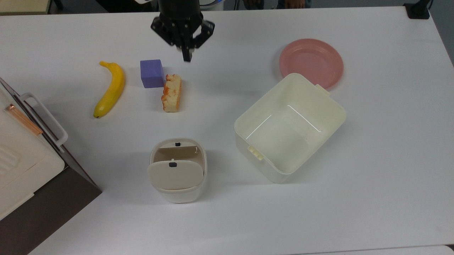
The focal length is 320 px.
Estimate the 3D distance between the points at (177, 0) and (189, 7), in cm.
2.7
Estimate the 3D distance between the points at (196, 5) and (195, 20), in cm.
3.3
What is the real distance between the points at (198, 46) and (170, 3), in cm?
12.0
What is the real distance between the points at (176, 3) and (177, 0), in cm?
0.6
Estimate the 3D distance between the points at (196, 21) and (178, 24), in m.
0.038
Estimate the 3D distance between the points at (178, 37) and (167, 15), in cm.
6.6
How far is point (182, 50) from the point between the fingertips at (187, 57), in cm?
3.2
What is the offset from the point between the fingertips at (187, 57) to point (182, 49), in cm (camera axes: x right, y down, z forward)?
-0.6, -1.0, -3.4
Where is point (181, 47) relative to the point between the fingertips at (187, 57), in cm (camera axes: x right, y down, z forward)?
-0.8, -1.3, -3.9
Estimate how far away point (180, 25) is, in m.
0.617
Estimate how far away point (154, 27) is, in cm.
62.9
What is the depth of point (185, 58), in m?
0.692
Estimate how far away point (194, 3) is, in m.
0.565
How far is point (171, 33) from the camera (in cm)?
66.1
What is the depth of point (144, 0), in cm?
50.6
